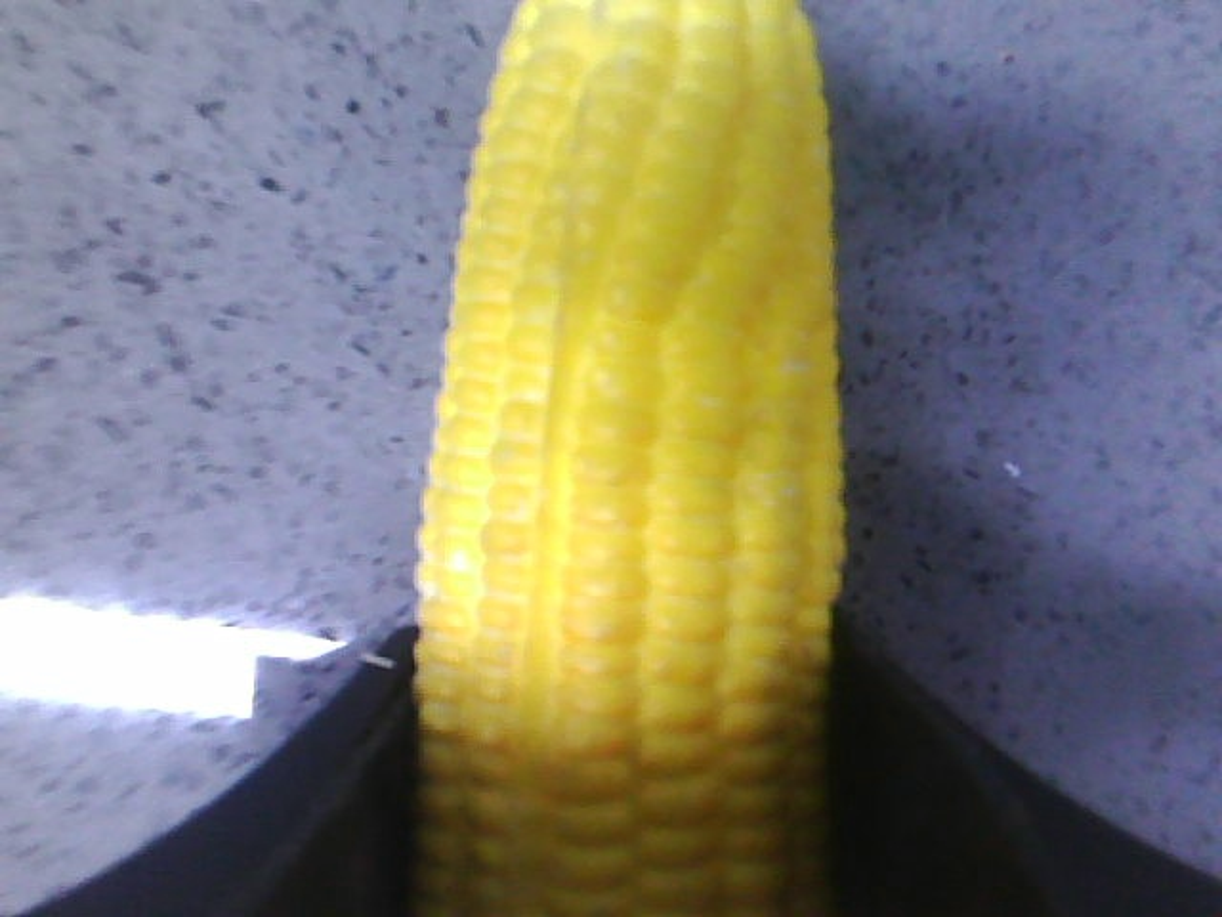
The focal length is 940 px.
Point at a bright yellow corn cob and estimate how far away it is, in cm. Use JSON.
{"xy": [634, 543], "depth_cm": 9.3}
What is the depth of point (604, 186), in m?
0.096
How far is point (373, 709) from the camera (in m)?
0.092
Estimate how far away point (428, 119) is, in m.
0.145
